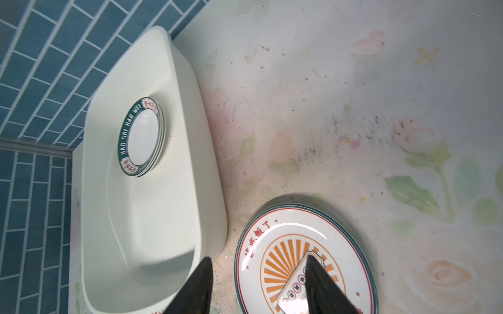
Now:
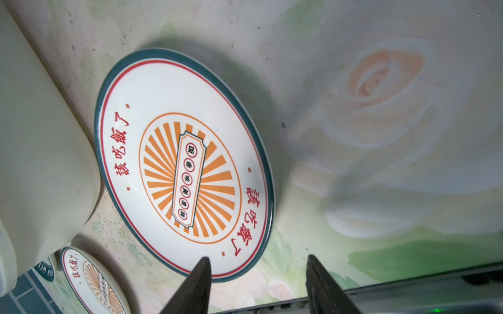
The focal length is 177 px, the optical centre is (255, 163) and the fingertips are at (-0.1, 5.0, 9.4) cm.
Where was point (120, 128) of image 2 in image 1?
[262, 229]
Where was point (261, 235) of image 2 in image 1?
out of view
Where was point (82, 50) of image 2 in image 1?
[250, 177]
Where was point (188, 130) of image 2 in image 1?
[315, 250]
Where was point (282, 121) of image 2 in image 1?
[382, 271]
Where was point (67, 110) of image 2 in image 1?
[222, 200]
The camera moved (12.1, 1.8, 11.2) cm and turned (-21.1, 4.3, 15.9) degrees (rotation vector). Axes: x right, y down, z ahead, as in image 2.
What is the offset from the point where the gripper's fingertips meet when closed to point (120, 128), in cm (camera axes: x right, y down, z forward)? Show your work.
Match in image 1: (262, 229)
Lens distortion: small
Without the rotation = (262, 229) rotated by (21.1, -4.3, -15.9) degrees = (257, 159)
Shift in x = 257 - 120 = 137 px
Pixels from centre = 257 - 255 = 2 px
Depth = (focal length * move right - pixels from centre * move ahead) / shift = (177 * 12.1 - 2 * 11.2) / 137 = (2141.7 - 22.4) / 137 = 2119.3 / 137 = 15.5 cm
Right of the camera ≈ -11.9 cm
Down from the camera ≈ -2.9 cm
Offset = (right, down, depth) - fingertips = (-11.9, -2.9, 15.5) - (-0.1, 5.0, 9.4) = (-11.8, -7.9, 6.1) cm
Between the fingers? no
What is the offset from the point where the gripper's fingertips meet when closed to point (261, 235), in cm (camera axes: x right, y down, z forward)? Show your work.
Match in image 1: out of view, so can't triangulate
Estimated depth ≈ 12.2 cm
Right of the camera ≈ 0.4 cm
Down from the camera ≈ 4.6 cm
Offset = (right, down, depth) - fingertips = (0.4, 4.6, 12.2) - (-0.1, 5.0, 9.4) = (0.5, -0.4, 2.8) cm
Between the fingers? no
